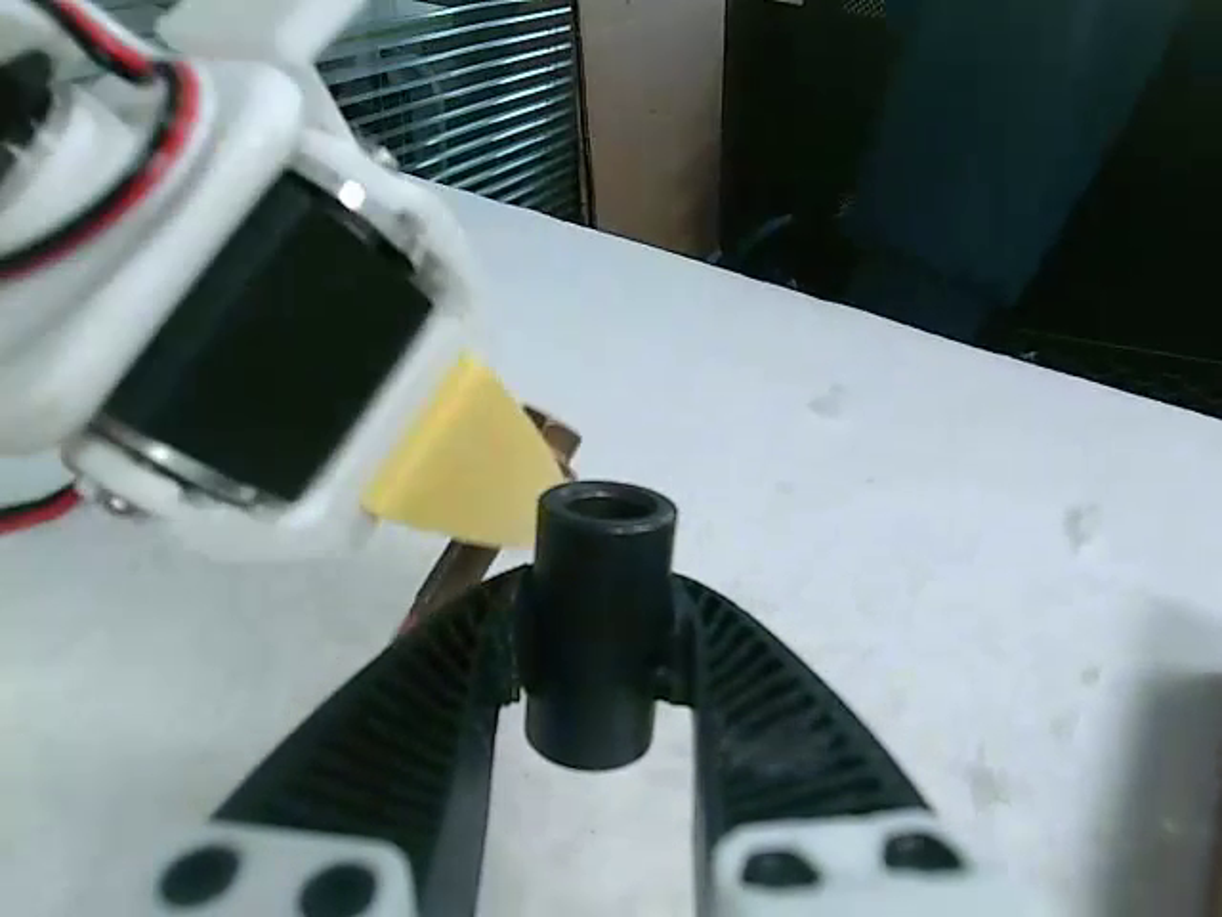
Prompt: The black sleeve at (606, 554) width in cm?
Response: 2.2 centimeters

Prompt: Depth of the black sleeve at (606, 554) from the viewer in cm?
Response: 11.4 centimeters

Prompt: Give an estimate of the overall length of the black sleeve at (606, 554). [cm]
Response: 4.1 centimeters

